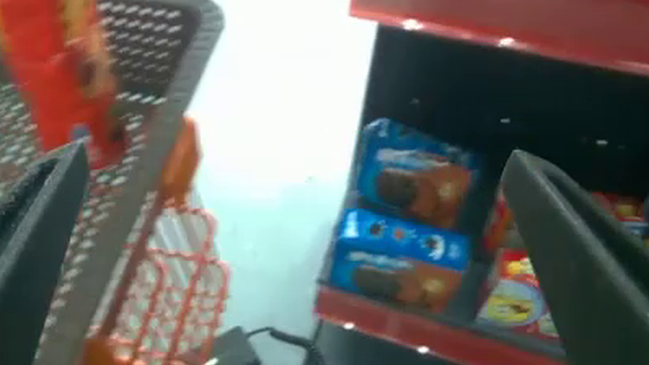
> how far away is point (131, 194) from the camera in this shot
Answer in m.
0.285 m.
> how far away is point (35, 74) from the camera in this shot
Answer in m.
0.288 m.
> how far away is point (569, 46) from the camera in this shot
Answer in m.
0.332 m.
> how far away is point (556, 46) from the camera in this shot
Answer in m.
0.333 m.
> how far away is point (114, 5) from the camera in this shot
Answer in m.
0.377 m.
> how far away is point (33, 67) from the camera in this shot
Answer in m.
0.285 m.
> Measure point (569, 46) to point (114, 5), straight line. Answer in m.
0.301 m.
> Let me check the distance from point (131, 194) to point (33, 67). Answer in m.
0.092 m.
